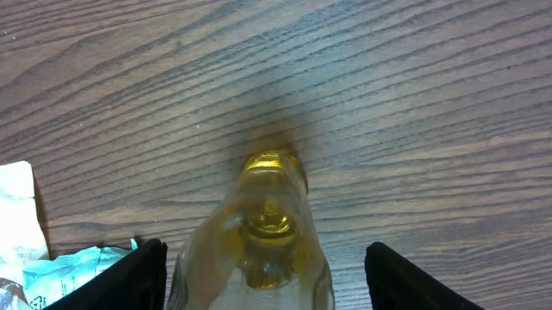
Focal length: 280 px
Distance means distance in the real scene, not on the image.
Q: How far is the spot at pixel column 370, row 131 away from the spot at pixel column 389, row 130?
A: approximately 12 mm
Q: How far is the spot at pixel column 44, row 253 away from the spot at pixel column 325, row 58?
A: approximately 244 mm
Q: How far is the spot at pixel column 134, row 50 away from the spot at pixel column 402, row 164?
A: approximately 194 mm
Q: Estimate how far from the lens the spot at pixel column 370, row 131 is.
A: approximately 184 mm
Q: Can you tell how far the spot at pixel column 389, row 130 is from the camera?
A: approximately 183 mm
